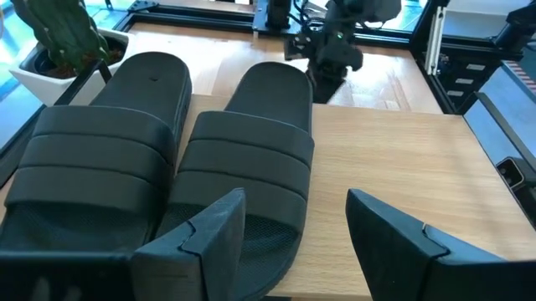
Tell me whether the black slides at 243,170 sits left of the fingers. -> yes
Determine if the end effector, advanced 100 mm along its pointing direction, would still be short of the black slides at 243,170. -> no
